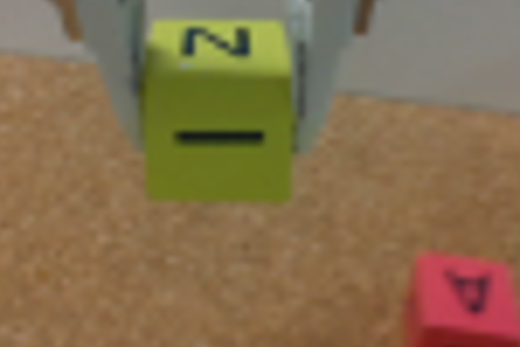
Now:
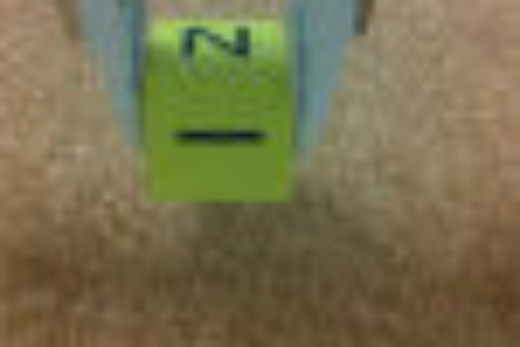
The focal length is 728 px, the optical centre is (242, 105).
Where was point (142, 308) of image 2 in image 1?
[43, 336]
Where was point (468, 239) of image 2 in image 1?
[294, 305]
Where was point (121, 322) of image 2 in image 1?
[26, 344]
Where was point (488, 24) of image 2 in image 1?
[363, 144]
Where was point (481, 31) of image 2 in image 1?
[356, 149]
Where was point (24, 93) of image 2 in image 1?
out of view
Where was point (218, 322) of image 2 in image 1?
out of view
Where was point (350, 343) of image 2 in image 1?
out of view
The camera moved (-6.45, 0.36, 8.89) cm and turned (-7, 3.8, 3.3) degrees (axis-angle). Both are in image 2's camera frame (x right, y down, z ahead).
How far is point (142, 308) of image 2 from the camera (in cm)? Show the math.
Same point in image 1: (43, 336)
Lens distortion: small
Corrected for the turn = (43, 336) rotated by (7, -3.8, -3.3) degrees = (8, 257)
Parallax in x = 8 - 142 = -134 px
Pixels from centre = 8 - 242 = -234 px
Depth = (focal length · move right - pixels from centre · move ahead) / parallax = (728 · (-6.45) - (-234) · 8.89) / (-134) = (-4695.6 - (-2080.26)) / (-134) = -2615.34 / (-134) = 19.5 cm
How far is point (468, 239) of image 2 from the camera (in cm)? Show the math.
Same point in image 1: (294, 305)
Lens distortion: small
Corrected for the turn = (294, 305) rotated by (7, -3.8, -3.3) degrees = (253, 210)
Parallax in x = 253 - 468 = -215 px
Pixels from centre = 253 - 242 = 11 px
Depth = (focal length · move right - pixels from centre · move ahead) / parallax = (728 · (-6.45) - 11 · 8.89) / (-215) = (-4695.6 - 97.79) / (-215) = -4793.39 / (-215) = 22.3 cm
